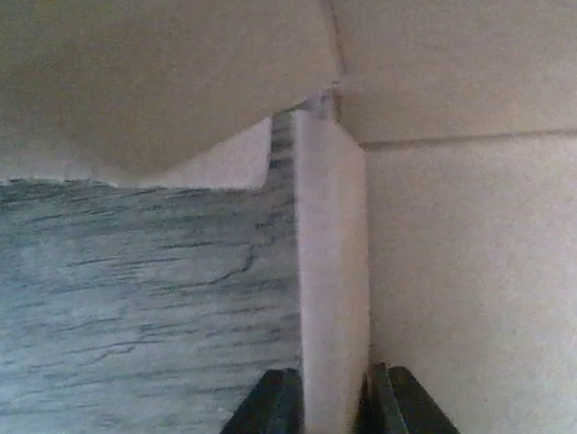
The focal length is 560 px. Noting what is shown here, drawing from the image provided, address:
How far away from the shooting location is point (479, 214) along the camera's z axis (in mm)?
104

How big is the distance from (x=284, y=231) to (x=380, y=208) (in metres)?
0.018

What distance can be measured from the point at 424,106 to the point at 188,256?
0.170ft

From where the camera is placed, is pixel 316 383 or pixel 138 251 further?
pixel 138 251

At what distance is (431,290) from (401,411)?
1.37 inches

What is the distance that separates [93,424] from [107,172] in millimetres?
55

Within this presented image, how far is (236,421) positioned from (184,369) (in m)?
0.035

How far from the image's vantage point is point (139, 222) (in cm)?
11.0

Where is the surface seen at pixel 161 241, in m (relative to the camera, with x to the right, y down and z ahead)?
(-0.024, 0.005, 0.109)

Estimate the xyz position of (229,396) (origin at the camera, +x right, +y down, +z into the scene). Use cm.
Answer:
(-1.1, 3.3, 10.5)

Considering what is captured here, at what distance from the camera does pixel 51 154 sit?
81mm

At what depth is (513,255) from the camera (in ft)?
0.335

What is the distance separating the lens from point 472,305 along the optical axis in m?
0.102

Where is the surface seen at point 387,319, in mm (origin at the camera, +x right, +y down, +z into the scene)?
(19, 19, 104)

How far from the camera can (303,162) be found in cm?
8.8

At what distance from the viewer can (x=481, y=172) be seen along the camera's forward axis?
0.104 meters

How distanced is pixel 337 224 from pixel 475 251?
3.2 cm

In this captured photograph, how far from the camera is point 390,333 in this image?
0.341 feet

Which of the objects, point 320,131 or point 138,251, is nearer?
point 320,131

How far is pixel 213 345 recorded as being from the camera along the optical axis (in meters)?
0.106
